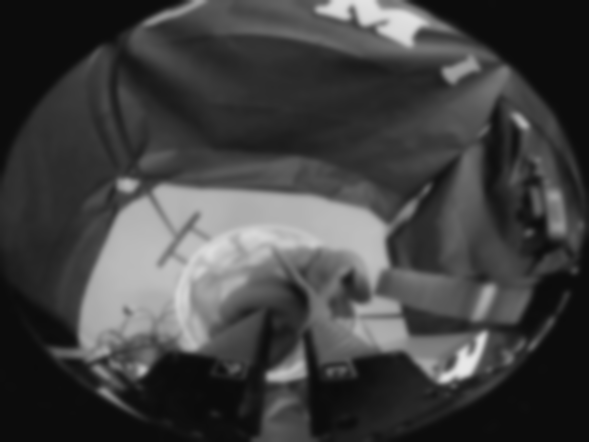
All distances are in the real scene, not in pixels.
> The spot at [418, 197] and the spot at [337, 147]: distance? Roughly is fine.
686 millimetres.
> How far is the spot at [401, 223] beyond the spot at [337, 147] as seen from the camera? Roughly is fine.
463 millimetres.
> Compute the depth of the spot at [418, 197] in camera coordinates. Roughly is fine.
1037 millimetres.
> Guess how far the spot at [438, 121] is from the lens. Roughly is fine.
520 millimetres.
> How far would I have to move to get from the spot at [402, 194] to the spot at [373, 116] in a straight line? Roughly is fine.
627 millimetres.
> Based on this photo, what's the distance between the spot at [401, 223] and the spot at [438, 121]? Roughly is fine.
839 millimetres.
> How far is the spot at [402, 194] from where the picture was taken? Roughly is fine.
1023 millimetres.
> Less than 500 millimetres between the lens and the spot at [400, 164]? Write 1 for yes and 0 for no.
0
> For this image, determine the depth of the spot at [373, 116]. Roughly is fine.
564 millimetres.
